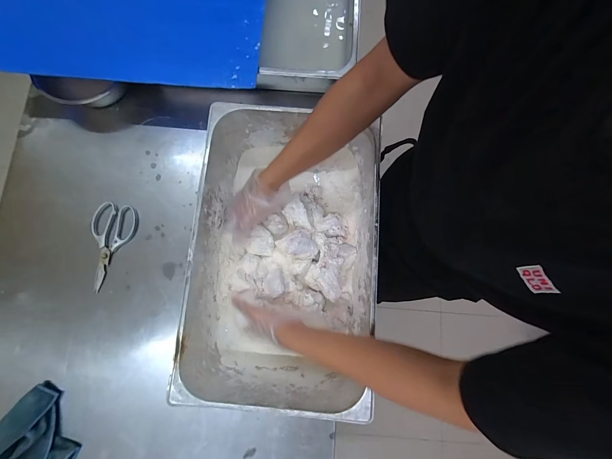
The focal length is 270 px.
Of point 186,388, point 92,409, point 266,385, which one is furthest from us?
point 92,409

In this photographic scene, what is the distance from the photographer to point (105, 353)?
59.2cm

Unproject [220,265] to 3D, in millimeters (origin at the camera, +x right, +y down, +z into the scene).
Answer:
(-179, 75, 571)

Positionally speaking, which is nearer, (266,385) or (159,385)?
(266,385)

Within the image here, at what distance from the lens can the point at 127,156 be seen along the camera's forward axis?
2.134 ft

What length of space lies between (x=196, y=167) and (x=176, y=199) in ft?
0.291

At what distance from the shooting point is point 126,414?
0.581 m

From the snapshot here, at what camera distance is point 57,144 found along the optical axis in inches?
25.42

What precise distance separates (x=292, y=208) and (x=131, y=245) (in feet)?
1.242

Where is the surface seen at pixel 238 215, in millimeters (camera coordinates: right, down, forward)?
(-131, -26, 527)

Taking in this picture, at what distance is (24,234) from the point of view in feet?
1.997

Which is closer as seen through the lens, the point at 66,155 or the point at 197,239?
the point at 197,239

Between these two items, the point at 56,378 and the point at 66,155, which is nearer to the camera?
the point at 56,378

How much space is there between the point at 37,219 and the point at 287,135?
603 mm

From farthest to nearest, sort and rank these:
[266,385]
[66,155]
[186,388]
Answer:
[66,155] → [266,385] → [186,388]

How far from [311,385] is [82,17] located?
3.160ft

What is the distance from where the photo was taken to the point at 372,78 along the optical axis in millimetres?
368

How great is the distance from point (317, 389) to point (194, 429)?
0.970 ft

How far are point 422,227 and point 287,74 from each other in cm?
42.1

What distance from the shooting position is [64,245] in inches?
24.10

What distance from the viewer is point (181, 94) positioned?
69.1 centimetres

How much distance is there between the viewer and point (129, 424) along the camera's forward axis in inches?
22.70

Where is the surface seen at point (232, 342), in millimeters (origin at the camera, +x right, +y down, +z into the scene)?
(-156, 239, 578)
